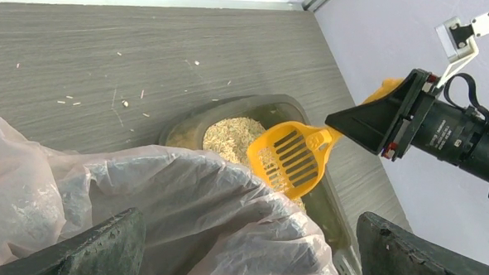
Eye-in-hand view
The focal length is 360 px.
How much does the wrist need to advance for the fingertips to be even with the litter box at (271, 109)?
35.3cm
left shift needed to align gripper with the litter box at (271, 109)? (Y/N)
N
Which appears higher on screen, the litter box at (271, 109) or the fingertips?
the litter box at (271, 109)
